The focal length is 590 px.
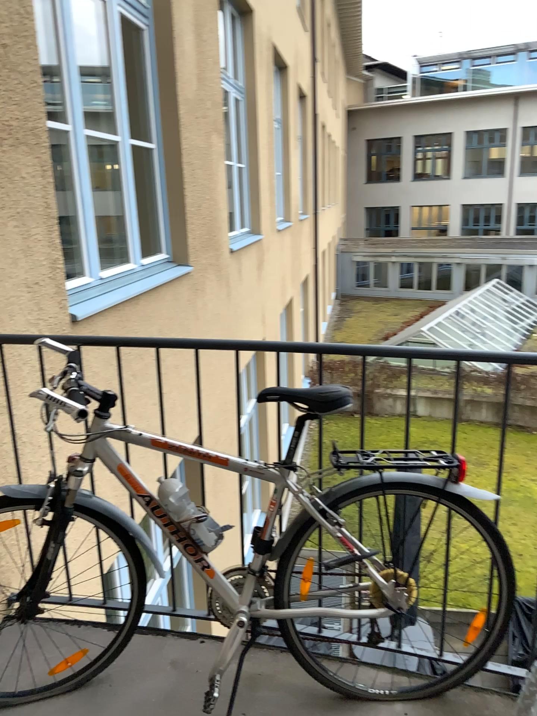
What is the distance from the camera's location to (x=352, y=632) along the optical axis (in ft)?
6.10

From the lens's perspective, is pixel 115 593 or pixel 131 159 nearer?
pixel 115 593

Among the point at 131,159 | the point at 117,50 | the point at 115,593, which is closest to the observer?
the point at 115,593

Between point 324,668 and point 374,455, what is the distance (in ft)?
2.22

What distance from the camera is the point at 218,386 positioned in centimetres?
183

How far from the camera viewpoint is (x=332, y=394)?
1.62m

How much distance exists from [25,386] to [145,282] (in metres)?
1.53

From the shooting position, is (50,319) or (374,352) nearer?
(374,352)

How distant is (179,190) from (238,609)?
11.2ft

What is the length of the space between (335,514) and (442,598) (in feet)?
1.24

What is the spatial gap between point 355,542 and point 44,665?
3.48ft

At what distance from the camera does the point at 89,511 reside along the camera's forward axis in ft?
5.59

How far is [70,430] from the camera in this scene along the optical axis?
7.95 ft

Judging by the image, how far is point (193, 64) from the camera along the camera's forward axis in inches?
178

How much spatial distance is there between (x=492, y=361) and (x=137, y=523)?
1.09 metres

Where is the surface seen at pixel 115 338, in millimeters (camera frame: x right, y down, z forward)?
(-463, -35, 1803)

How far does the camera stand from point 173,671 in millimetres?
1839

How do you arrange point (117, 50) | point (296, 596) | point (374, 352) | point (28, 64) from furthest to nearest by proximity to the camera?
point (117, 50)
point (28, 64)
point (296, 596)
point (374, 352)

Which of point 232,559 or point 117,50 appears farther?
point 117,50

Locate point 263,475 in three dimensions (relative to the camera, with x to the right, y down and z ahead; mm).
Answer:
(-12, 347, 1644)

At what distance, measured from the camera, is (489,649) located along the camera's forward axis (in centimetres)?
172

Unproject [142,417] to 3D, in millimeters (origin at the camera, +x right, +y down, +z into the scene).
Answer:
(-753, 402, 3590)

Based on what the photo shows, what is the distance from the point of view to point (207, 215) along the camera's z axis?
4.85 meters
